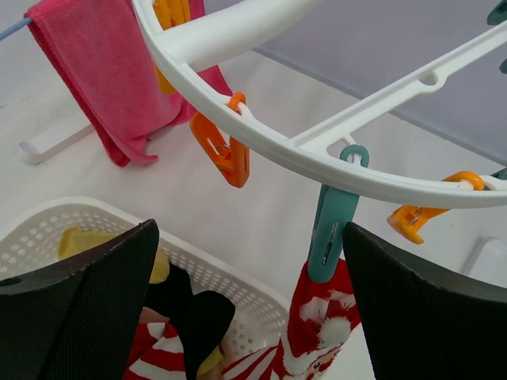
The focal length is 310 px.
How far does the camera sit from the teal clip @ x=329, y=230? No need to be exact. Approximately 5 inches.
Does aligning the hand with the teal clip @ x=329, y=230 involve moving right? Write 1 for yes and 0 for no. 1
